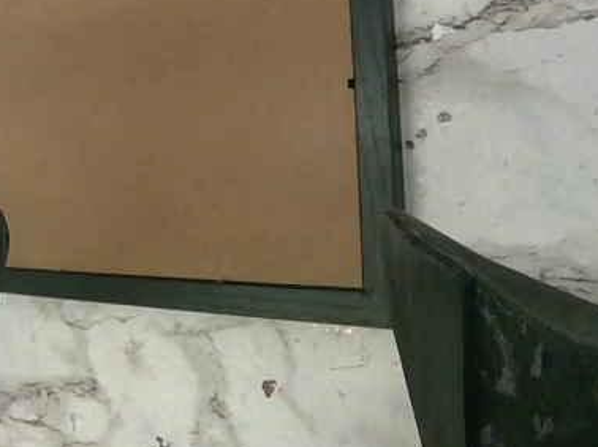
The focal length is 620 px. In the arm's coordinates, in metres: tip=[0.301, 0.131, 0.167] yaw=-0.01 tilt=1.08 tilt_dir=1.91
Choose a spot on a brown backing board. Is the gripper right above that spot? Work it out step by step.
Brown backing board: at (111, 60)
Going straight down, the gripper lands at: (394, 217)
Gap right in the picture ≈ -0.155 m
Gap up in the picture ≈ 0.092 m
Picture right, in the arm's axes = (cos(yaw), sin(yaw)) = (cos(-0.01), sin(-0.01)) = (1.000, -0.010)
Picture up, in the arm's axes = (-sin(yaw), cos(yaw)) = (0.010, 1.000)
Move = gap right × picture right + gap up × picture up = -0.155 × (1.000, -0.010) + 0.092 × (0.010, 1.000) = (-0.154, 0.094) m
Goal = tip + move = (0.301, 0.131) + (-0.154, 0.094) = (0.147, 0.225) m
Distance to move = √((-0.154)² + 0.094²) = 0.180 m
Lined up (within 0.02 m)? 0.180 ≥ 0.02, so no
